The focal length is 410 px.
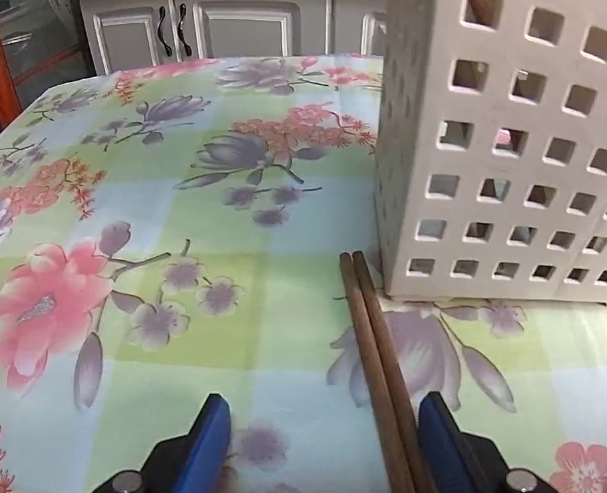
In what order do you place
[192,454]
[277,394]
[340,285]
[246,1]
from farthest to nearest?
[246,1], [340,285], [277,394], [192,454]

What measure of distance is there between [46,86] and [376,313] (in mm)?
1376

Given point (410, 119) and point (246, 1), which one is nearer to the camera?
point (410, 119)

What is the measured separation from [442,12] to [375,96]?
23.1 cm

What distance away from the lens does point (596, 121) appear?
0.092 metres

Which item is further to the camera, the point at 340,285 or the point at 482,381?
the point at 340,285

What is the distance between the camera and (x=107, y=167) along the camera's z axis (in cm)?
24.3

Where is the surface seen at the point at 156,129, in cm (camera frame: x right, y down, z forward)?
(-10.5, -8.6, 27.4)

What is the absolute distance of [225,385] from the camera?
0.449 feet

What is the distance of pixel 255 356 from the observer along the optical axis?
0.476ft

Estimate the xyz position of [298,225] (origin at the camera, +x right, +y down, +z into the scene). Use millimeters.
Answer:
(-2, -10, 196)

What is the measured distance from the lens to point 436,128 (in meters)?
0.103

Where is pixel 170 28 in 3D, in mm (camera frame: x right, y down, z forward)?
(-309, -513, 822)

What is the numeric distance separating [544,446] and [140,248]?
0.631ft

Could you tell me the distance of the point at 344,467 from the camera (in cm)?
11.5

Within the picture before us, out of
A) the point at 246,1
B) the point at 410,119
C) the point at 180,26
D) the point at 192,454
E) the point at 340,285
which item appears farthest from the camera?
the point at 180,26

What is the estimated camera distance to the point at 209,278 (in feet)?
0.567

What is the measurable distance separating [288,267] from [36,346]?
0.389ft

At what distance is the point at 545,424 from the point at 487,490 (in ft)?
0.251

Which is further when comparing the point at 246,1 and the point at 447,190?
the point at 246,1

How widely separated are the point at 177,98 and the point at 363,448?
29.8 centimetres

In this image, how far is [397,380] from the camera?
13.2 cm

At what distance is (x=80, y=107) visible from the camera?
327 mm
